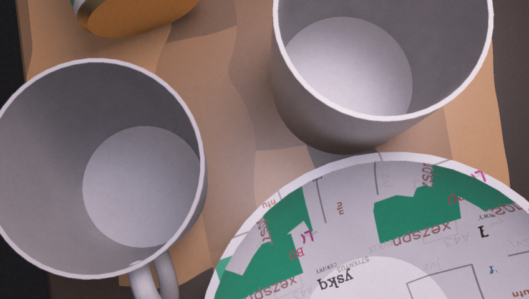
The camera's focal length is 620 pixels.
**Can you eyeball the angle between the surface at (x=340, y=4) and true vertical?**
2°

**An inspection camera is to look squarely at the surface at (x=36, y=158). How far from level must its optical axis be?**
4°

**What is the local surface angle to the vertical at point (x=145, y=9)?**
0°

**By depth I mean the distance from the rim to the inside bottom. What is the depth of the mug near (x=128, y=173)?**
4.3 inches

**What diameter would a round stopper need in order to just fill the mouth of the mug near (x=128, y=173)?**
3.4 inches

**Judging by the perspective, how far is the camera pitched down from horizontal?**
82°

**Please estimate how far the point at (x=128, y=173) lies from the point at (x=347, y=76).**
5.6 inches

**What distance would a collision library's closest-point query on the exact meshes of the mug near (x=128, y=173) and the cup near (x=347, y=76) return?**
1.7 inches

